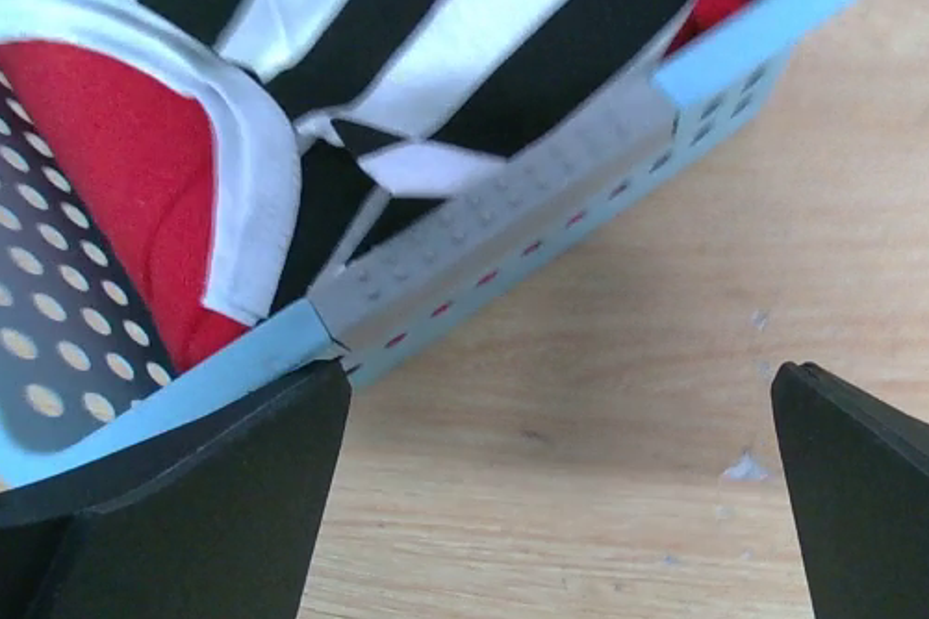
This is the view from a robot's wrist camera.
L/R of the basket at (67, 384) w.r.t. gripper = left
